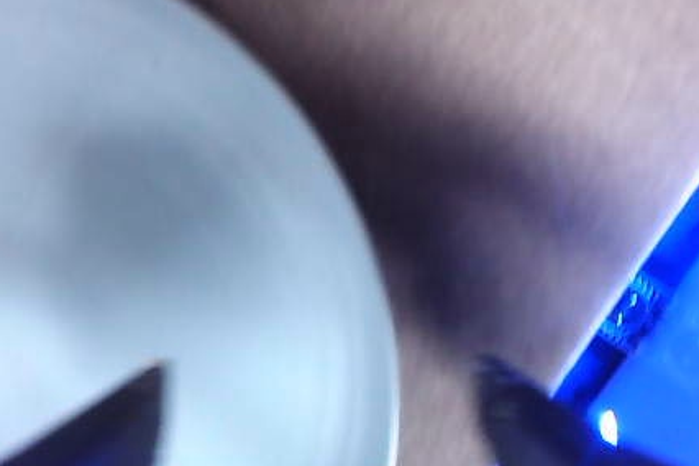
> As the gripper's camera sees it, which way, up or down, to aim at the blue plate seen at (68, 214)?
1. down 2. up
2
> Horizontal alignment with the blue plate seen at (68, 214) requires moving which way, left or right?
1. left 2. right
1
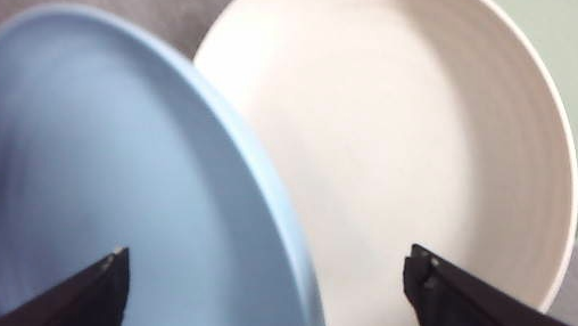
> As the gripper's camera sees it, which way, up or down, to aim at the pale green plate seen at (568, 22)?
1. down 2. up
2
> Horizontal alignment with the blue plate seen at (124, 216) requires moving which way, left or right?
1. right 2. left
2
